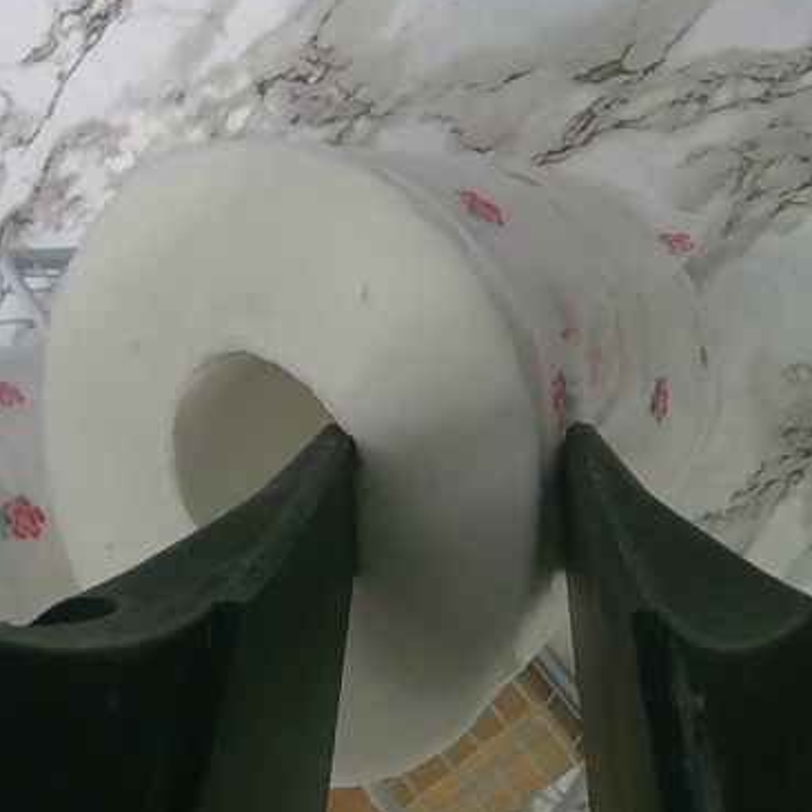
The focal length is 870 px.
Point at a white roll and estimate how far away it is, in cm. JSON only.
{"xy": [265, 293], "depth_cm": 13.7}
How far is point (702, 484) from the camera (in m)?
0.231
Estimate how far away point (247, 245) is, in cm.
13.7
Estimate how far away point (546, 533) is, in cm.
13.2
